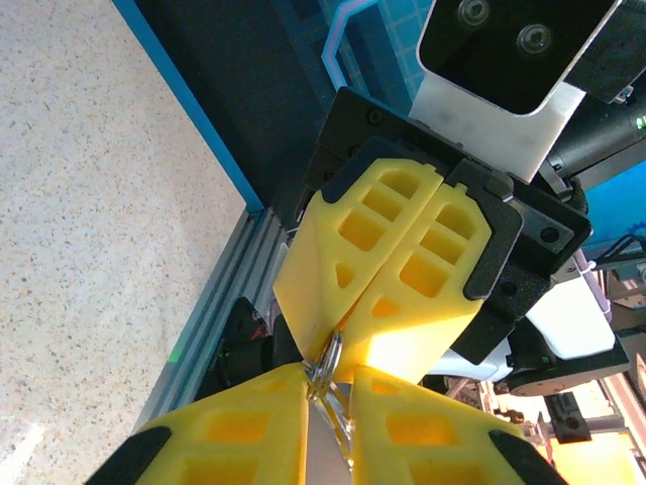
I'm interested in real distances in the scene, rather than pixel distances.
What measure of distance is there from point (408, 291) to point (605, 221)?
2.407 feet

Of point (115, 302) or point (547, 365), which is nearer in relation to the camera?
point (115, 302)

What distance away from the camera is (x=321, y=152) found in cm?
15.5

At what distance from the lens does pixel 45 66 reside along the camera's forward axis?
373 millimetres

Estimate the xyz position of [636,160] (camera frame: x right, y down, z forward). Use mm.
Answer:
(159, -41, 197)

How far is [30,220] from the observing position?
319mm

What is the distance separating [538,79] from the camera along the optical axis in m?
0.114

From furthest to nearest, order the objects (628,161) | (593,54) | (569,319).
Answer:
1. (569,319)
2. (628,161)
3. (593,54)

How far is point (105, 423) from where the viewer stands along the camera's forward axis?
32.7 cm

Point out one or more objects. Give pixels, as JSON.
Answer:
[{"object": "key ring", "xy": [327, 364]}]

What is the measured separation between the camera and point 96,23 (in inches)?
17.69

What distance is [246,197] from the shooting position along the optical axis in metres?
0.661

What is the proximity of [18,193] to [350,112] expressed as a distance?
311 mm

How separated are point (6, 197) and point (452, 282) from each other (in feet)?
1.167

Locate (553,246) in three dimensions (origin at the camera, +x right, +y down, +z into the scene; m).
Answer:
(0.083, 0.001, 0.140)

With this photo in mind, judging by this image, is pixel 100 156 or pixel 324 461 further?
pixel 324 461

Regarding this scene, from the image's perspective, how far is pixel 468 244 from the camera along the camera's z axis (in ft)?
0.342

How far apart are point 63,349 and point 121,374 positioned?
0.059 m
